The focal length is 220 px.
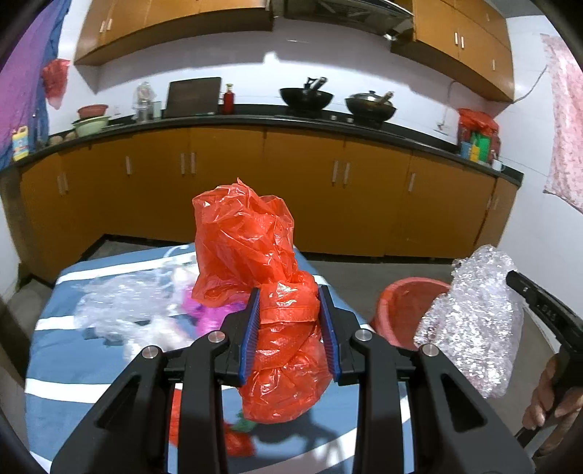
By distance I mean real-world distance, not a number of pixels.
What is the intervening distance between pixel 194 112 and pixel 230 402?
160.9 cm

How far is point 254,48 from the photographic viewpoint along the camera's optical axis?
3.705 feet

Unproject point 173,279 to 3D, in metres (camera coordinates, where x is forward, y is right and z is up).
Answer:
(0.287, -0.169, -0.061)

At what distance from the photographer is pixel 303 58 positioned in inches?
46.37

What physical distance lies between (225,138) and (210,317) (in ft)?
3.029

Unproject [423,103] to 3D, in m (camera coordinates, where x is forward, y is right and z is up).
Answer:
(1.289, 1.022, 1.037)

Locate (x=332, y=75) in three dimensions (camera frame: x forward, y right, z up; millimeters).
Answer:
(1238, 286, 1110)

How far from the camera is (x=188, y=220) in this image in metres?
1.138

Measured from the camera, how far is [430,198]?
1.099 m

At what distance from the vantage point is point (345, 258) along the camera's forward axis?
134.0cm

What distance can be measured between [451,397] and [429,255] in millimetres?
1539

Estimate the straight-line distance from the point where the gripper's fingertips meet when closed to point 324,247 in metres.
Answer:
1.132

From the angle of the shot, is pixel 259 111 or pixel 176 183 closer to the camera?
pixel 176 183

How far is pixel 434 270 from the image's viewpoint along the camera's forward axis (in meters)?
1.284

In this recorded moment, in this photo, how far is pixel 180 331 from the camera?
0.724ft

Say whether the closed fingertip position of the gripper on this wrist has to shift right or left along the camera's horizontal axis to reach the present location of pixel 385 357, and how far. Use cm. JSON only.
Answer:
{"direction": "right", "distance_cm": 3.1}

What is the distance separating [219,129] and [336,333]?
41.64 inches

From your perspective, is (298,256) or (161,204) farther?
(161,204)

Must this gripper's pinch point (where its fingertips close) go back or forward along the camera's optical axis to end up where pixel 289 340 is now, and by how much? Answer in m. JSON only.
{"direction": "back", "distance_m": 0.029}

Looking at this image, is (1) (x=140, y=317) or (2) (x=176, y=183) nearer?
(1) (x=140, y=317)

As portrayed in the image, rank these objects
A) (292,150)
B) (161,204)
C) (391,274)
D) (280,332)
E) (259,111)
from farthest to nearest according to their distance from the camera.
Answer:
(259,111) > (391,274) > (161,204) > (292,150) > (280,332)

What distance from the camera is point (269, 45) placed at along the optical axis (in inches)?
44.20

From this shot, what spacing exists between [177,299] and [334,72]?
1.616 m

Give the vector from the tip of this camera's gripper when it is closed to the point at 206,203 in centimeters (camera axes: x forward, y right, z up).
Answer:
(0.4, -5.4, 5.6)

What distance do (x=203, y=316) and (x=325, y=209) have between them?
0.967 meters

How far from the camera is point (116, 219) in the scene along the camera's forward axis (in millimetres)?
1111

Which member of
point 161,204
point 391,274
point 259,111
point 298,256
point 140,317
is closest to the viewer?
point 140,317
